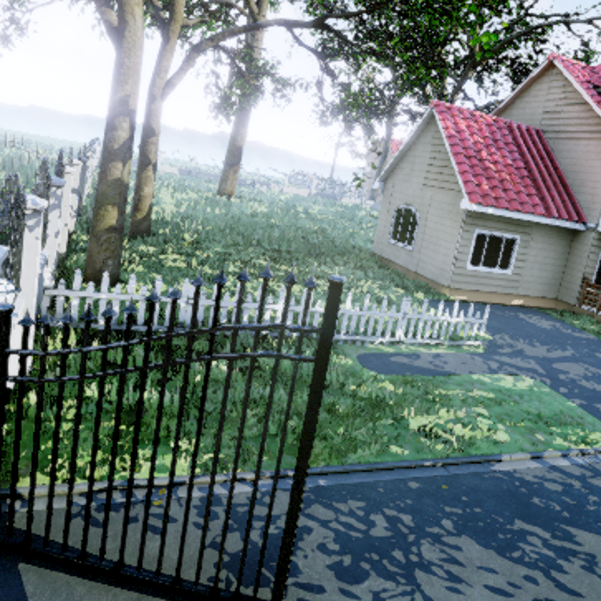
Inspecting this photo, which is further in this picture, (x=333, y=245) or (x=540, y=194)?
(x=333, y=245)

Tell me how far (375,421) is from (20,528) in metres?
4.89

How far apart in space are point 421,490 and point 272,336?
16.9ft

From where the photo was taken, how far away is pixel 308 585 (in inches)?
197

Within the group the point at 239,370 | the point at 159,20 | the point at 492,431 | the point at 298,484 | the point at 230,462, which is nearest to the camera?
the point at 298,484

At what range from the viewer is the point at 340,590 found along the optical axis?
500cm

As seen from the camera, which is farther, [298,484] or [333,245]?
[333,245]

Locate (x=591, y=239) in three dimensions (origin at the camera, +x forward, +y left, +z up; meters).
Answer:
(17.98, -10.45, 2.20)

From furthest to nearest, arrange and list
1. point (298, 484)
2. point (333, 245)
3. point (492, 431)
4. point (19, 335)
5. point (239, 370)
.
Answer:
point (333, 245), point (239, 370), point (492, 431), point (19, 335), point (298, 484)

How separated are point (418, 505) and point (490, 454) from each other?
212 cm

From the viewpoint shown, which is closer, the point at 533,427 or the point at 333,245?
the point at 533,427

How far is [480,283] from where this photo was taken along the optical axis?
18.0 m

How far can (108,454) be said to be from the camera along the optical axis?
6531mm

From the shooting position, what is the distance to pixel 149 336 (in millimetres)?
4209

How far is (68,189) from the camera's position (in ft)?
44.4

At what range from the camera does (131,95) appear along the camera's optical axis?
11.3 m

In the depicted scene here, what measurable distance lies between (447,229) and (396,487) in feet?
41.8

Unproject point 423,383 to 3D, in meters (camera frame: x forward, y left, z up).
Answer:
(10.16, -2.40, -1.58)

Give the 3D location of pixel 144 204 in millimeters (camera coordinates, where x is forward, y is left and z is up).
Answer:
(16667, 4711, 2993)

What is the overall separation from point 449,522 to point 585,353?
999 cm

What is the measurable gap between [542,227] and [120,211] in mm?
14134

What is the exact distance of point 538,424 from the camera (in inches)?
362

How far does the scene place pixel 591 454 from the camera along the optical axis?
27.9ft
